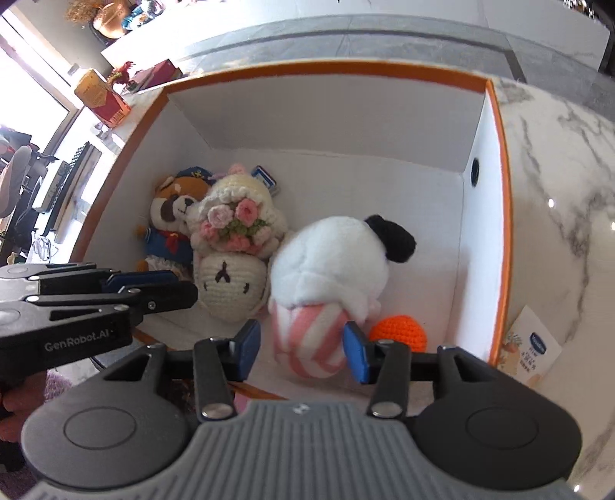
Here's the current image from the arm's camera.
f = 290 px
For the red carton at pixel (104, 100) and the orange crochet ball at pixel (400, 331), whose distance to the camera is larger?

the red carton

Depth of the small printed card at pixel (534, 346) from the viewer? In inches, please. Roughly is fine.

7 in

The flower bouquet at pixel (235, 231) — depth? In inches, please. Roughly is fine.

8 in

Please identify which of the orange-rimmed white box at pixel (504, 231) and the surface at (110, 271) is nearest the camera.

the orange-rimmed white box at pixel (504, 231)

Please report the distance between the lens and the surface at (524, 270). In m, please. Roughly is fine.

0.20 m

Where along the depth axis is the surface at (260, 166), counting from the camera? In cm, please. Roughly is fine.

29 cm

